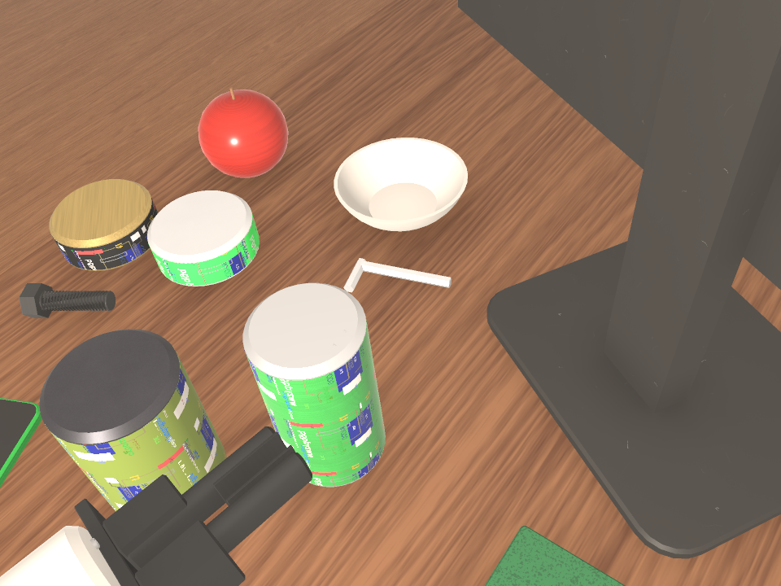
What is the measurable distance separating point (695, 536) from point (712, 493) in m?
0.030

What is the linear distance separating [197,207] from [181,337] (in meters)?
0.113

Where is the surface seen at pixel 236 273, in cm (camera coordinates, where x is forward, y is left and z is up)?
(57.2, 12.3, 1.6)

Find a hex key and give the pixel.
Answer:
(394, 273)

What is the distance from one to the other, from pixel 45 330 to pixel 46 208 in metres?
1.484

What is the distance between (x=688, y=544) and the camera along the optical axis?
1.290 ft

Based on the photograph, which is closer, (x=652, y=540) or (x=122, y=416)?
(x=122, y=416)

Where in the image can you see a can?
(129, 415)

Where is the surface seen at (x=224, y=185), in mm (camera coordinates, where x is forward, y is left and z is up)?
(659, 153, 99)

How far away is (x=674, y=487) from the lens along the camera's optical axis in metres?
0.416

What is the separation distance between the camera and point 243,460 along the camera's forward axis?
1.038ft

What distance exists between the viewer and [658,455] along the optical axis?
16.94 inches

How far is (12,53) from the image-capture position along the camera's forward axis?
8.112 ft

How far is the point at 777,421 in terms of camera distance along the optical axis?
0.439m

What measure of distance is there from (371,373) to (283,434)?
0.208 ft

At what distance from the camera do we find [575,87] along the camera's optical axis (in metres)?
0.452

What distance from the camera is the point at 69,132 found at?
2.109 metres

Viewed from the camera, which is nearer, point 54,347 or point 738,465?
point 738,465

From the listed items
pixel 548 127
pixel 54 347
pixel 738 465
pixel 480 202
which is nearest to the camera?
pixel 738 465
